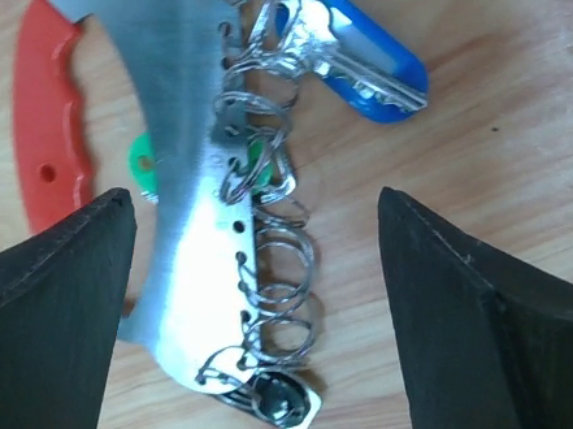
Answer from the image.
- Does moving the black-headed key seen at <273, 398> rightward, as the camera sees it, eat into the gap between it and the red fob seen at <50, 118>?
- No
- Would moving the red fob seen at <50, 118> a bit to the left, as the camera sees it, bring it sideways closer to the blue-headed key seen at <355, 60>?
- No
